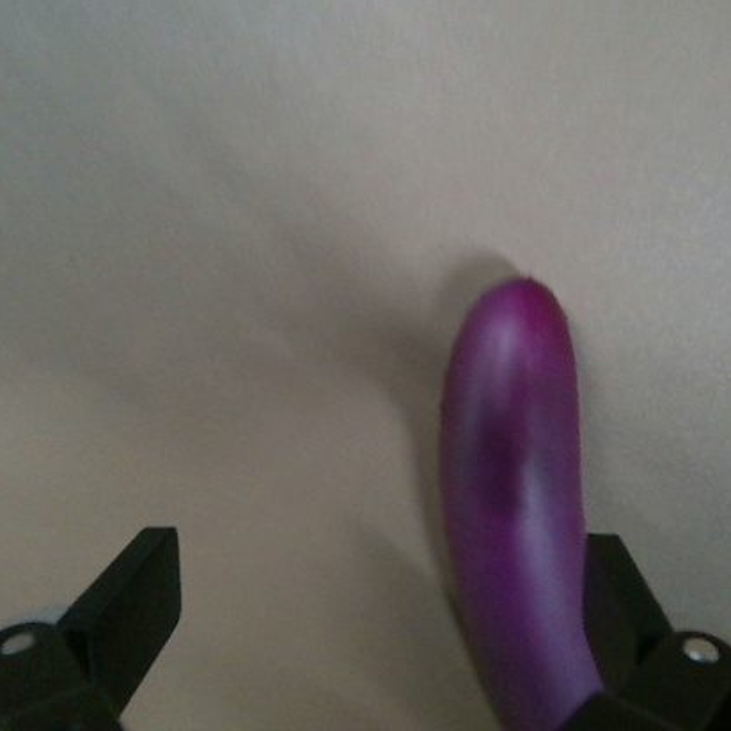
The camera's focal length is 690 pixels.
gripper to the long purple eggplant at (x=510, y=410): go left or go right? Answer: Right.
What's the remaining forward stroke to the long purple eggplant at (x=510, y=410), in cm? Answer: 1.8 cm.
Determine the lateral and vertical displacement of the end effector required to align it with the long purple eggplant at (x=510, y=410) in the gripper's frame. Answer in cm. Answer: 3.2 cm right; 3.5 cm up.
